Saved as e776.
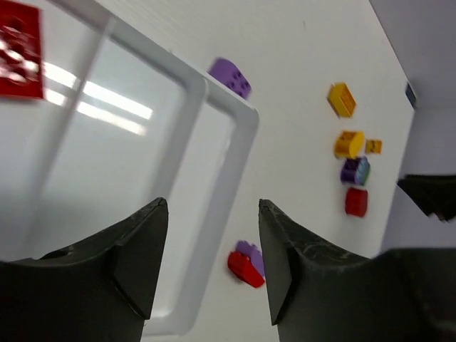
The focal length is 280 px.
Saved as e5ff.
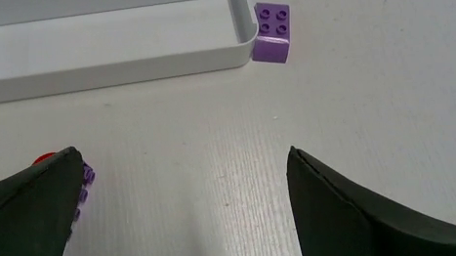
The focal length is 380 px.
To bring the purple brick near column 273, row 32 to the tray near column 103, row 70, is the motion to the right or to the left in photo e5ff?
Left.
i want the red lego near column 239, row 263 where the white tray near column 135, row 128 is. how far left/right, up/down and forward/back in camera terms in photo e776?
Left: 10.9cm; up: 16.7cm; back: 10.0cm.
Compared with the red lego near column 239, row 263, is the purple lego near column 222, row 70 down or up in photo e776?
Up.
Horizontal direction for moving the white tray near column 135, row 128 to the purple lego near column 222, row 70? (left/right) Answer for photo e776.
Right.
